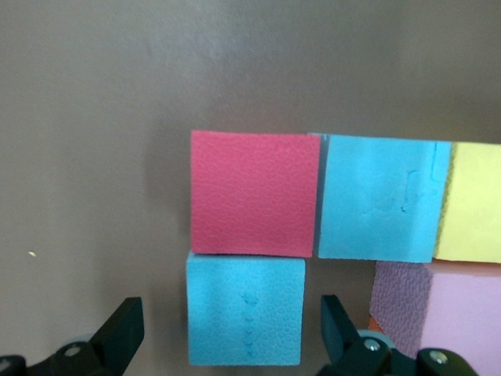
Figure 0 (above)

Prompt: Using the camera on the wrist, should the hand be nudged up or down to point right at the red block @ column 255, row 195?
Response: up

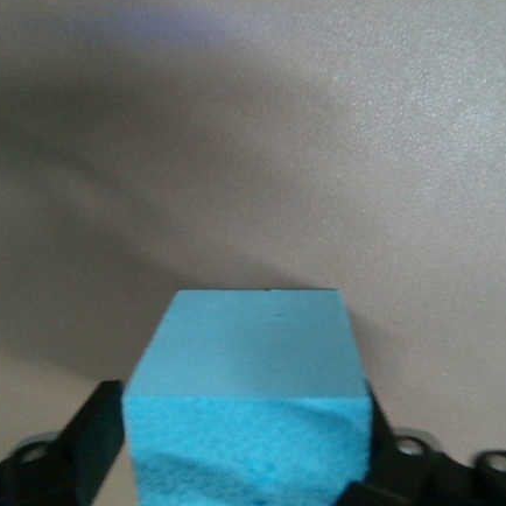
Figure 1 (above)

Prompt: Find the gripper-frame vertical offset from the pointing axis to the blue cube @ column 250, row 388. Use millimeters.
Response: up 28 mm

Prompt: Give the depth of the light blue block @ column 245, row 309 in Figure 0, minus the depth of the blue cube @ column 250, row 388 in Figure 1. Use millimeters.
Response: 45 mm

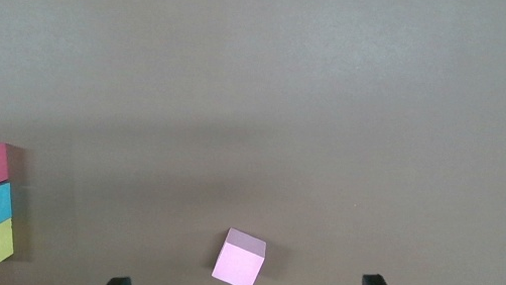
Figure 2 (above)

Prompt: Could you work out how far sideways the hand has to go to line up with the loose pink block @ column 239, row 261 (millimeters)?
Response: left 38 mm

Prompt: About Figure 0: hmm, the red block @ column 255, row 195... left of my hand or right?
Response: right

